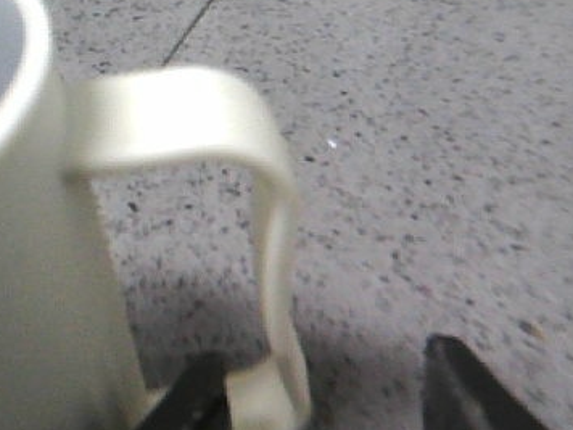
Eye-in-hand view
Do you think the spot at (x=208, y=110) or the spot at (x=131, y=194) is closer to the camera?

the spot at (x=208, y=110)

Do you think the spot at (x=570, y=7) or the spot at (x=406, y=330) is closer to the camera?

the spot at (x=406, y=330)

Do you think the spot at (x=557, y=86) or the spot at (x=216, y=318) is closer to the camera?

the spot at (x=216, y=318)

In this picture, how far from the camera is the spot at (x=361, y=90)?

about 0.237 meters

I want to know how far the spot at (x=216, y=318) is from the spot at (x=361, y=90).

about 0.093 meters

